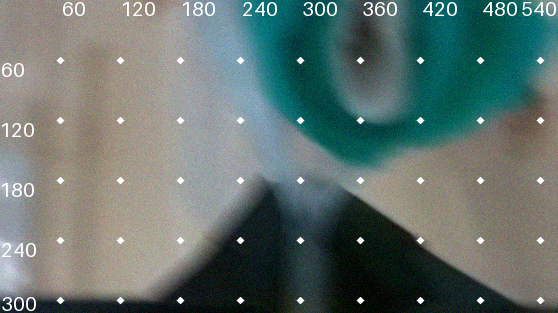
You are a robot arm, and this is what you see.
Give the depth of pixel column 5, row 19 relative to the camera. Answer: 41.1 cm
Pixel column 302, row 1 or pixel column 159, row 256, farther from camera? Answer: Pixel column 159, row 256
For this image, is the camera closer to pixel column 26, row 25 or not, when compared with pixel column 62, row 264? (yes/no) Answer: No
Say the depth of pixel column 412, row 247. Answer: 7.6 cm
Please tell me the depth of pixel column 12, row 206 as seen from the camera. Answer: 32.4 cm
